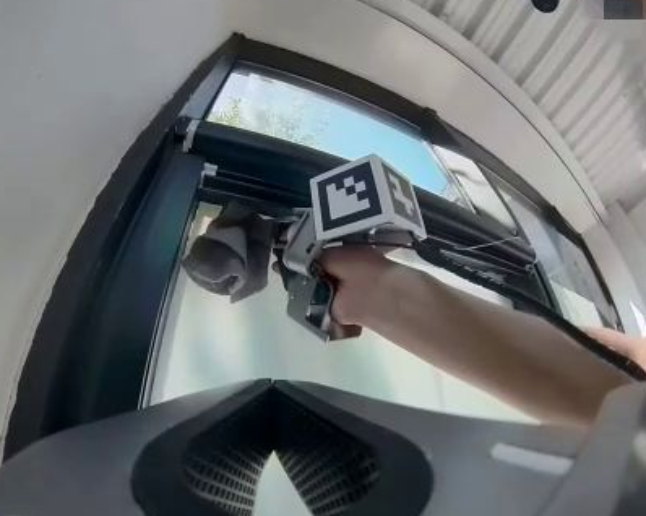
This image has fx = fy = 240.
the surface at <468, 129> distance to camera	47.7 inches
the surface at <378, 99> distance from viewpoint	40.7 inches
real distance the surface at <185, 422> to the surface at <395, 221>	6.6 inches
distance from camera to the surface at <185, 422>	2.3 inches
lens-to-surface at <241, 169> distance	11.7 inches
